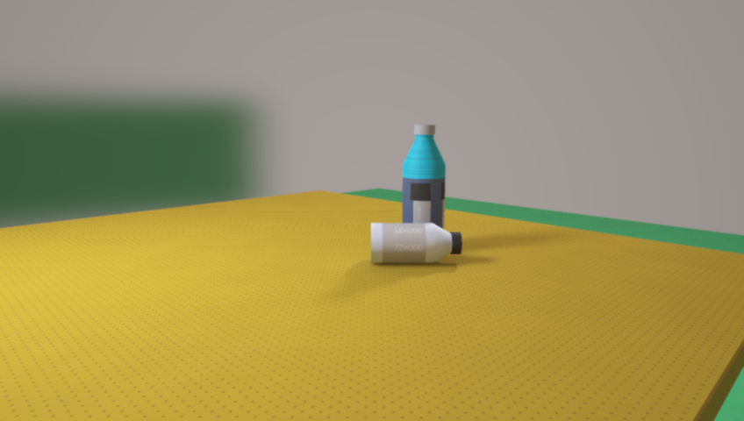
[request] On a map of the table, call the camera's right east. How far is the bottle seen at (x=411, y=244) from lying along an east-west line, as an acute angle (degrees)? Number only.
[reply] 0
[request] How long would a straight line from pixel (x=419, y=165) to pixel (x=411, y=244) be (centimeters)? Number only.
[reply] 11.8
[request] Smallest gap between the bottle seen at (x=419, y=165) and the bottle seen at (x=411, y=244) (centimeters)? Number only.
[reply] 0.9
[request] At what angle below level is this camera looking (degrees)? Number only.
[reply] 10
